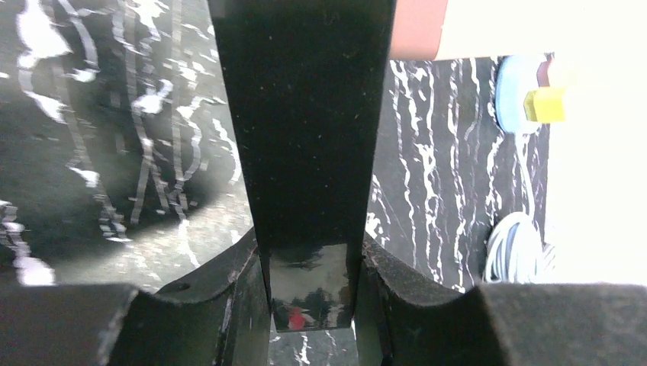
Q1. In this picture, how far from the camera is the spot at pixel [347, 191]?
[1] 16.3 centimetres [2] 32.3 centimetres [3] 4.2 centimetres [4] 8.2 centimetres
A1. [4]

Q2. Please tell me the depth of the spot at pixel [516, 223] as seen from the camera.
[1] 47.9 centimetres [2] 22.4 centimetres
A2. [1]

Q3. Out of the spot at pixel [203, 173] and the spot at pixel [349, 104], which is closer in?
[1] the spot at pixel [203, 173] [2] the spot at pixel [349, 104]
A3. [2]

